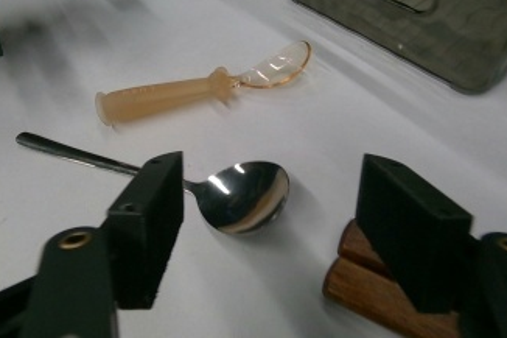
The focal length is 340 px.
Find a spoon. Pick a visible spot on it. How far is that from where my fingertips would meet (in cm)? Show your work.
Where the fingertips would meet: at (264, 170), depth ≈ 11.2 cm
Spoon: at (126, 105), depth ≈ 19.7 cm
Forward = object depth - fingertip depth = 19.7 - 11.2 = 8.5 cm
Right of the fingertips ≈ -7.3 cm
Down from the fingertips ≈ -3.3 cm
Straight-line distance = √(forward² + right² + down²) = √(8.5² + (-7.3)² + (-3.3)²) = 11.7 cm
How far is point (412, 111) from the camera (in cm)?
16.7
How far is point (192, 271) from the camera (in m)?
0.144
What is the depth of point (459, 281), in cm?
6.6
